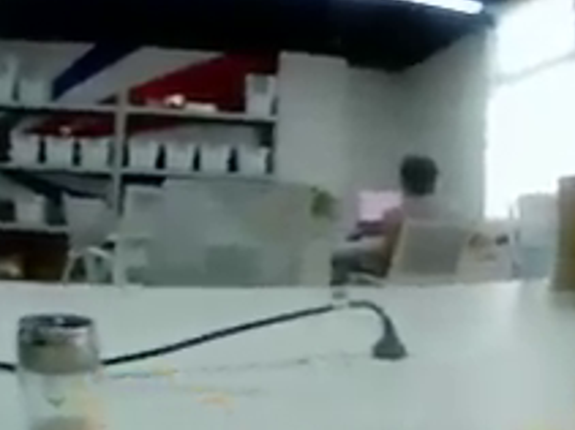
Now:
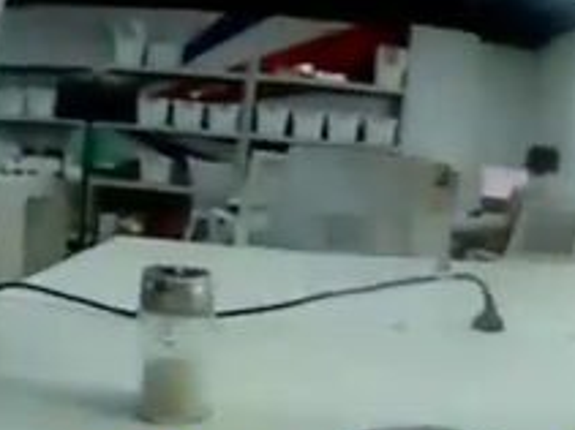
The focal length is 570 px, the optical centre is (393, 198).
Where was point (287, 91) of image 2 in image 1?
[158, 123]
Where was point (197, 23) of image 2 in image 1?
[67, 55]
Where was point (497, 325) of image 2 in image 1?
[399, 352]
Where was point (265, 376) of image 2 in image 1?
[164, 429]
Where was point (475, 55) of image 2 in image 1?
[345, 80]
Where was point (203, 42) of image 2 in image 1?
[72, 75]
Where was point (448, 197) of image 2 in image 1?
[325, 222]
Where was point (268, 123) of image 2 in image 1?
[139, 157]
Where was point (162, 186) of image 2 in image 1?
[37, 226]
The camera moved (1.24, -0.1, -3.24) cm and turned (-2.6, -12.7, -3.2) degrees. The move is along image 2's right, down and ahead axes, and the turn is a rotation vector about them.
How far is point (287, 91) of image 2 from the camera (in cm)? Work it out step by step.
Same point in image 1: (158, 123)
Lens distortion: too large to triangulate
Depth: about 527.8 cm
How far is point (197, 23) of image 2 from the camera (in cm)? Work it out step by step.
Same point in image 1: (67, 55)
Lens distortion: too large to triangulate
Depth: about 527.8 cm
